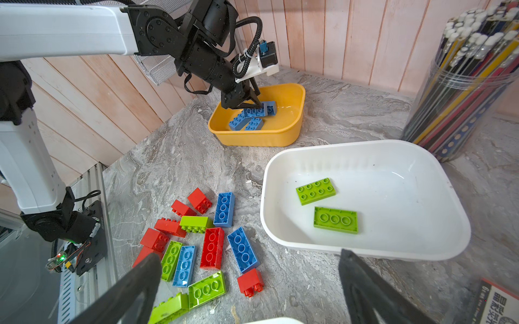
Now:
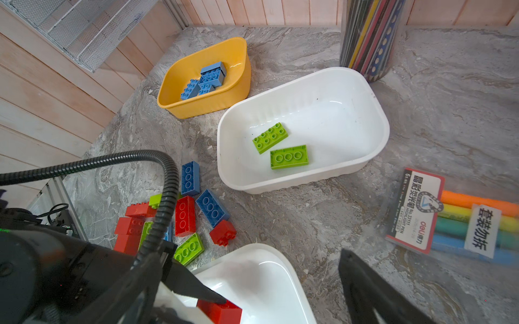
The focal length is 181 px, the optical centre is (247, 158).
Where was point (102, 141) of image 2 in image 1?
[146, 144]
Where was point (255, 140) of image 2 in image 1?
[299, 189]
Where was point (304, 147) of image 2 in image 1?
[354, 214]
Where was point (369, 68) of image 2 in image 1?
[440, 148]
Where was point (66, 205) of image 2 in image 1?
[99, 193]
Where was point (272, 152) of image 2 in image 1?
[316, 208]
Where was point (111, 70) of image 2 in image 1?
[170, 84]
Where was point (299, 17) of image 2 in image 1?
[359, 75]
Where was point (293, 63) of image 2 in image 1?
[348, 120]
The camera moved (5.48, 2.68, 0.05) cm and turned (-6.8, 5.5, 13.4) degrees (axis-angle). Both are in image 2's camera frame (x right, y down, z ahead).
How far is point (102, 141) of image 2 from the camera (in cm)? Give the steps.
Same point in image 1: (146, 144)
Lens distortion: small
With the camera's turn undone = (146, 144) rotated by (6.8, -5.5, -13.4) degrees = (118, 149)
Parallax in x = 118 − 102 = 16 px
Pixels from centre = 118 − 247 = -129 px
Depth = (focal length × move right − pixels from centre × move ahead) ÷ parallax = (181 × 5.48 − (-129) × 0.05) ÷ 16 = (991.88 − (-6.45)) ÷ 16 = 998.33 ÷ 16 = 62.4 cm
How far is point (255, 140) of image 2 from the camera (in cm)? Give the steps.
Same point in image 1: (299, 189)
Lens distortion: small
With the camera's turn undone = (299, 189) rotated by (6.8, -5.5, -13.4) degrees = (283, 157)
Parallax in x = 283 − 255 = 28 px
Pixels from centre = 283 − 247 = 36 px
Depth = (focal length × move right − pixels from centre × move ahead) ÷ parallax = (181 × 5.48 − 36 × 0.05) ÷ 28 = (991.88 − 1.8) ÷ 28 = 990.08 ÷ 28 = 35.4 cm
